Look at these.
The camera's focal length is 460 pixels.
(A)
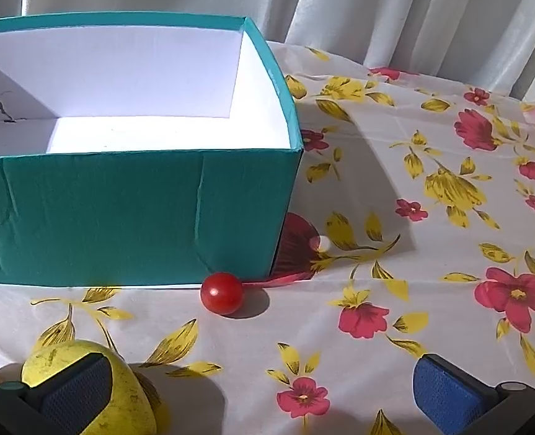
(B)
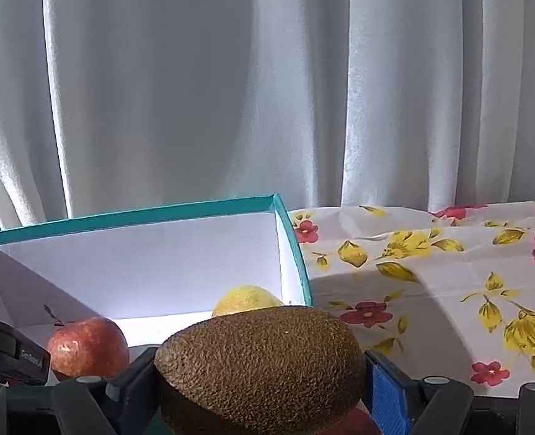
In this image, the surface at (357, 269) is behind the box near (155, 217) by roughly 82 mm.
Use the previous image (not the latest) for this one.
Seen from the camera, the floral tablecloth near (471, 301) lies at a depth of 336 mm.
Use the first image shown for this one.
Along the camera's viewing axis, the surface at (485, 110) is 586 mm out.
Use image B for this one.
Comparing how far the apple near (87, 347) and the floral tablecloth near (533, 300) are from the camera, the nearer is the apple.
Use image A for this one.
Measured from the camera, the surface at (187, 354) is 266 mm away.
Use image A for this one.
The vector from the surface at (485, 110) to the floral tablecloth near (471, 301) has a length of 360 mm.
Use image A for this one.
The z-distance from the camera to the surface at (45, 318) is 260 mm.
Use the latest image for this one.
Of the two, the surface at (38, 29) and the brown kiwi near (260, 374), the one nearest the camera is the brown kiwi near (260, 374).
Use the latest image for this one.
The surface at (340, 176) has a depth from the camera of 577 mm.
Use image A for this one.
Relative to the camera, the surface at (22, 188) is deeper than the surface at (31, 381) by 33 mm.
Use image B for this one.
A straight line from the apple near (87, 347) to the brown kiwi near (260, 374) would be 236 mm long.
